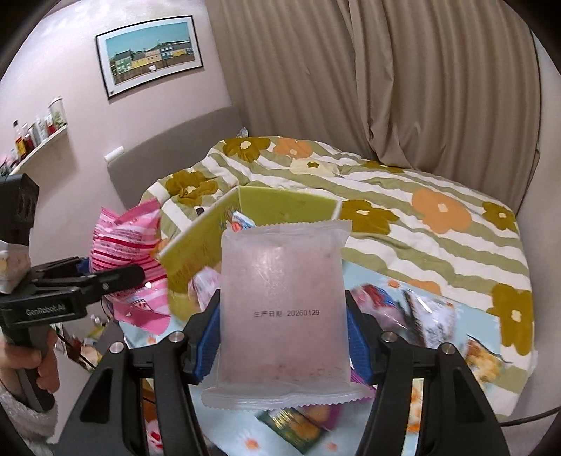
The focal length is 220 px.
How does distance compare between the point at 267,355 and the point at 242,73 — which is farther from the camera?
the point at 242,73

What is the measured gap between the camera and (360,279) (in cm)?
40.4

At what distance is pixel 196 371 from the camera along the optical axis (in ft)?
0.20

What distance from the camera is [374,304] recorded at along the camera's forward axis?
0.892ft

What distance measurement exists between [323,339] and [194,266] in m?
0.39

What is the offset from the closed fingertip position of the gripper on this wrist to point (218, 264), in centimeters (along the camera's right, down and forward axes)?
(-14.5, 2.0, 35.2)

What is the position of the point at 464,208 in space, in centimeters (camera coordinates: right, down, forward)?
(79.7, -13.8, 67.6)

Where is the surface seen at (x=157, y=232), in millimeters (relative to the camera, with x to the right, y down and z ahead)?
(-104, -6, 161)

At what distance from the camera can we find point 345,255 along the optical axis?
662 mm

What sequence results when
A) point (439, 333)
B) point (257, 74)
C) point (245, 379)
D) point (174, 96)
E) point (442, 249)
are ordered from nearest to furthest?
1. point (245, 379)
2. point (439, 333)
3. point (442, 249)
4. point (174, 96)
5. point (257, 74)

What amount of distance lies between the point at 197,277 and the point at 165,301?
22.3 cm

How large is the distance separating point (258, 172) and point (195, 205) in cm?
40.6

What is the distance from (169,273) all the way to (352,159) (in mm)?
1160

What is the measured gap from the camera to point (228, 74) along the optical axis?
1268 mm

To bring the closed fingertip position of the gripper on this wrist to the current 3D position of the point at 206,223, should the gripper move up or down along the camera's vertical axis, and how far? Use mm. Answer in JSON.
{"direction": "up", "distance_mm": 71}

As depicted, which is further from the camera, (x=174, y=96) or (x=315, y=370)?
(x=174, y=96)

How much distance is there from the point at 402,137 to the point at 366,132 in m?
0.21

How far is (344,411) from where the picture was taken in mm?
224

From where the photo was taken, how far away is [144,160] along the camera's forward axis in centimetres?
106.2

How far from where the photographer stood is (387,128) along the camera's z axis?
36.89 inches

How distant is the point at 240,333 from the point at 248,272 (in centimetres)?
2.9

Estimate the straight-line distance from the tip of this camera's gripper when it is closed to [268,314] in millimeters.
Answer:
37

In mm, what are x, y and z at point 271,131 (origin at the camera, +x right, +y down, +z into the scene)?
(-69, -830, 1504)

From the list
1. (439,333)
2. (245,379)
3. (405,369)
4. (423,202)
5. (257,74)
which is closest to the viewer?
(405,369)

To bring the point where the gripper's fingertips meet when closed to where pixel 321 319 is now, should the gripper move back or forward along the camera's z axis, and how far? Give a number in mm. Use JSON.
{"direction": "back", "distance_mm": 37}

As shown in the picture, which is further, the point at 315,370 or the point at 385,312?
the point at 385,312

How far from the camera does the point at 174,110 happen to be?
3.725 feet
